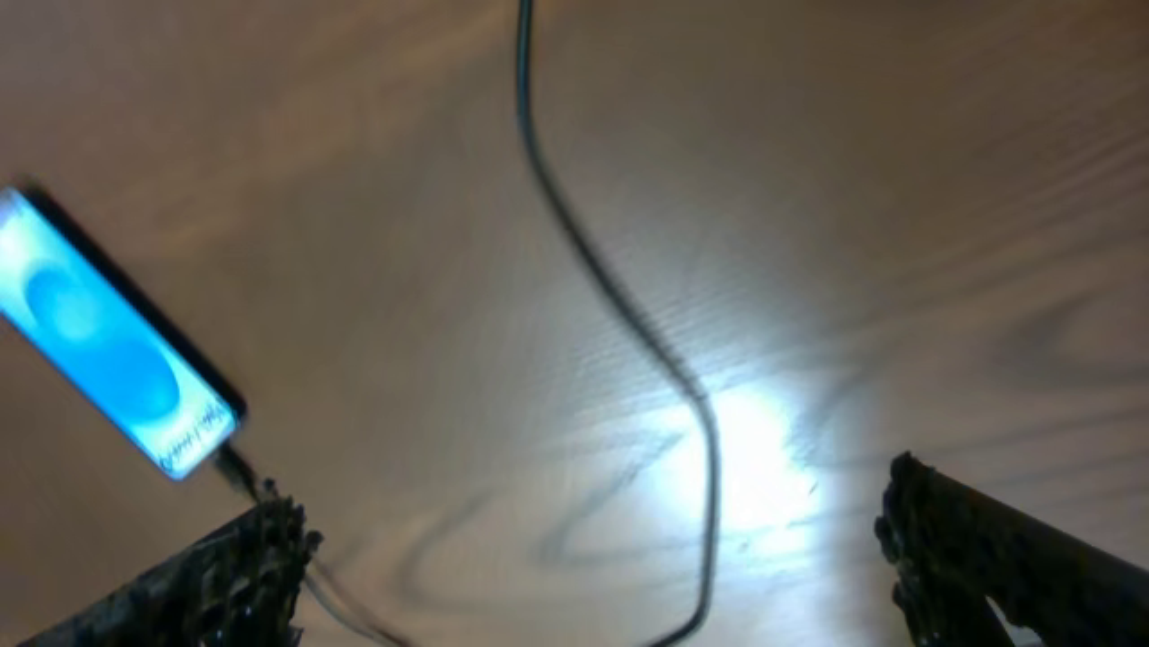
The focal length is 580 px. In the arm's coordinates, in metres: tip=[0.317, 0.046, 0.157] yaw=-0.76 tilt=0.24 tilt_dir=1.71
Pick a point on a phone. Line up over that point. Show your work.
Phone: at (74, 302)
Spot straight below the gripper: (644, 295)
Error right in the image ≈ -0.300 m
Error up in the image ≈ -0.017 m
Image right, in the arm's axes = (cos(yaw), sin(yaw)) = (cos(-0.76), sin(-0.76)) = (0.725, -0.689)
Image up, in the arm's axes = (-sin(yaw), cos(yaw)) = (0.689, 0.725)
Move = error right × image right + error up × image up = -0.300 × (0.725, -0.689) + (-0.017) × (0.689, 0.725) = (-0.229, 0.194) m
Goal = tip + move = (0.317, 0.046) + (-0.229, 0.194) = (0.088, 0.240) m
Length of the move = √((-0.229)² + 0.194²) = 0.300 m
Already lined up (within 0.02 m)? 0.300 ≥ 0.02, so no
